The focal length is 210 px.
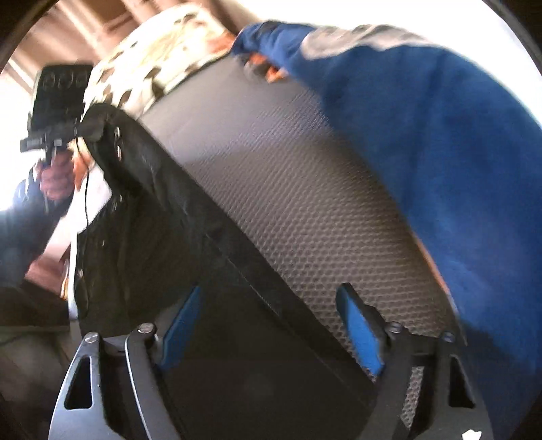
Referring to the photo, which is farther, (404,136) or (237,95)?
(237,95)

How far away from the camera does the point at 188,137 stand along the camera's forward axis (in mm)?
244

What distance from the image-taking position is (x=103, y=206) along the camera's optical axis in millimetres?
258

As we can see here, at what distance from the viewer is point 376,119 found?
0.091 metres

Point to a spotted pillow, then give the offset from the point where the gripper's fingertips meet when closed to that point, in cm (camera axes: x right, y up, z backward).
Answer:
(163, 64), offset (-24.7, 41.5, -18.9)

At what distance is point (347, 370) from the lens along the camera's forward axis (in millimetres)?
101

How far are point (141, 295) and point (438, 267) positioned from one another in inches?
9.36

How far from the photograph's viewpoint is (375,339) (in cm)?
6.1

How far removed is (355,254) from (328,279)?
0.97 inches

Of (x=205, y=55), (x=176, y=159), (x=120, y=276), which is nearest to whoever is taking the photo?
(x=120, y=276)

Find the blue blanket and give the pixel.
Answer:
(457,152)

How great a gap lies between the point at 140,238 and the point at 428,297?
26.8cm

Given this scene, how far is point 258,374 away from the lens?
0.116 metres

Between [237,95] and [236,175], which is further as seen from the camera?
[237,95]

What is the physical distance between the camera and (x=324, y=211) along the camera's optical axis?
149 millimetres

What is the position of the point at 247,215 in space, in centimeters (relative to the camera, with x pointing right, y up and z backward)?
(-1.8, 1.2, -17.0)

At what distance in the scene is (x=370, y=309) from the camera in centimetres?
8.0

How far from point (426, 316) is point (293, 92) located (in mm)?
257

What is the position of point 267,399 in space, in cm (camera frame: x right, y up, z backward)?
(-0.2, -11.4, -10.6)
